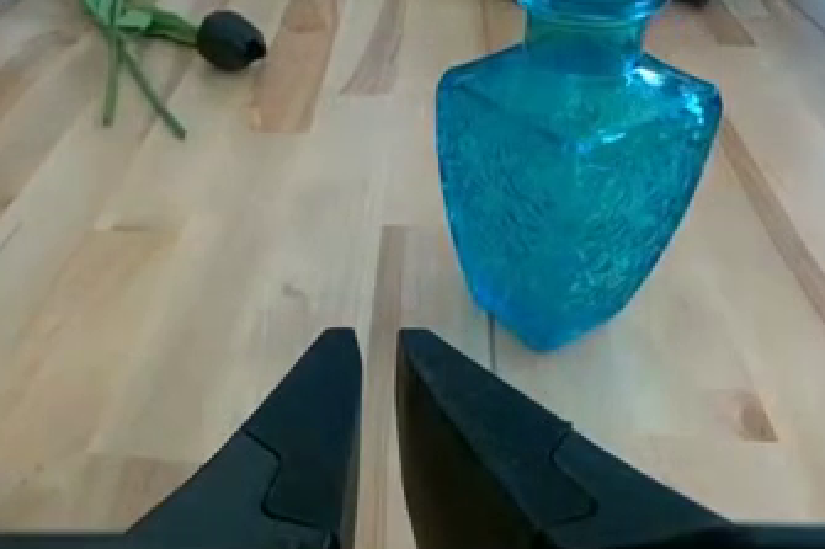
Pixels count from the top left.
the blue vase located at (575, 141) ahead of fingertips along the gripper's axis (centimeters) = 12.5
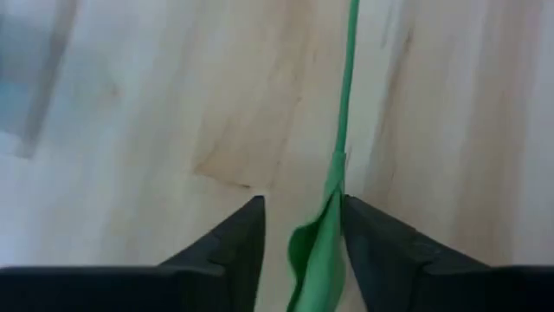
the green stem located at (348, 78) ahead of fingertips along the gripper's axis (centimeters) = 6.0
